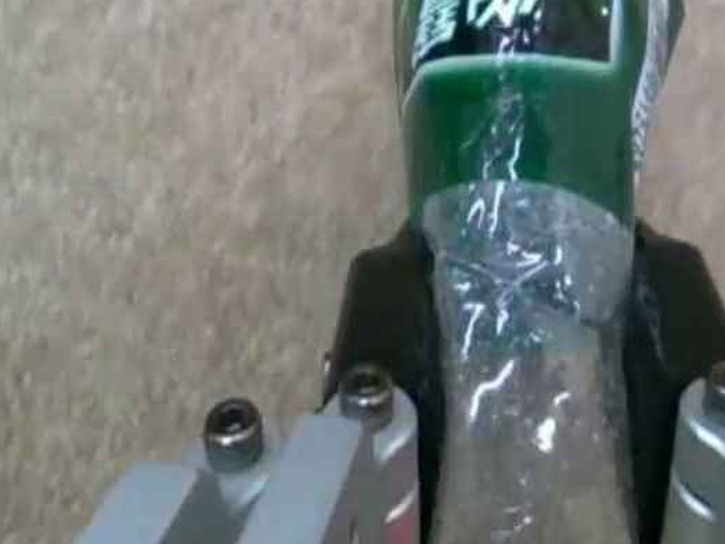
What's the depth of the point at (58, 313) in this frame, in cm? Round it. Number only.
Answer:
15
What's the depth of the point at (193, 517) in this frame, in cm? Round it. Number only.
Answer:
8
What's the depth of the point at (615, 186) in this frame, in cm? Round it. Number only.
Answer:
10
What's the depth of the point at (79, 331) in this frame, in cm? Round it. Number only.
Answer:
15
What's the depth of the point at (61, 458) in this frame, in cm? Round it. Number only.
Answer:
14
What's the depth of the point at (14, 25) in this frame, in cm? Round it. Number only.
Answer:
18
